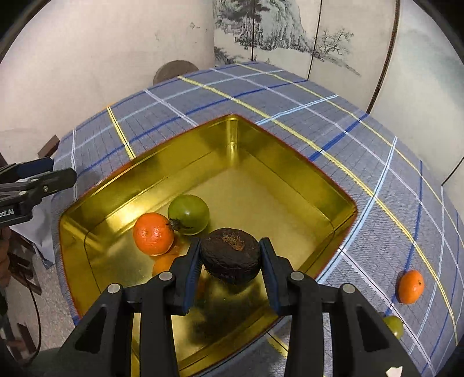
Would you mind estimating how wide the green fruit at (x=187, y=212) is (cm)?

Roughly 3.5cm.

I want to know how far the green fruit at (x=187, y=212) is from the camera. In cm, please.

Depth: 14.1cm.

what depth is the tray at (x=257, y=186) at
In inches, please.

Roughly 7.6in from the viewpoint.

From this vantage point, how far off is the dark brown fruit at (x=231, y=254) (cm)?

9.6cm, roughly.

